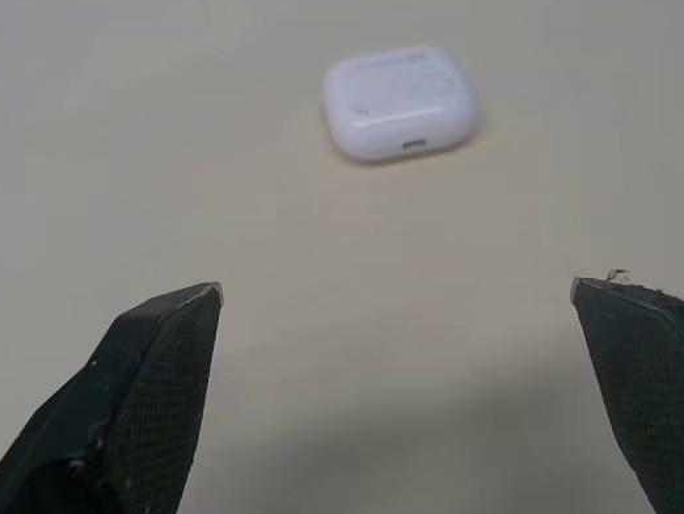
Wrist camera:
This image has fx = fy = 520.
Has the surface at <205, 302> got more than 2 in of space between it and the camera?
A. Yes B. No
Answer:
A
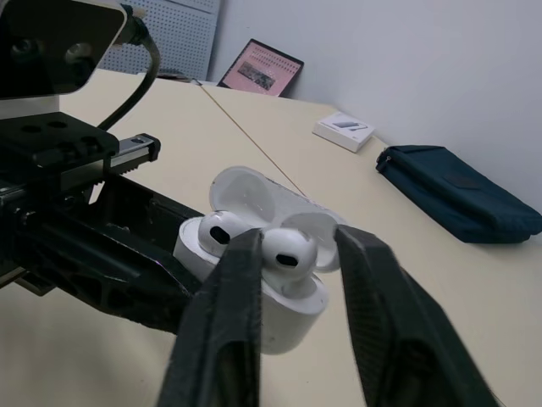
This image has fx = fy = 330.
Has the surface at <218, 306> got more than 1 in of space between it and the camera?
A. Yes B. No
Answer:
A
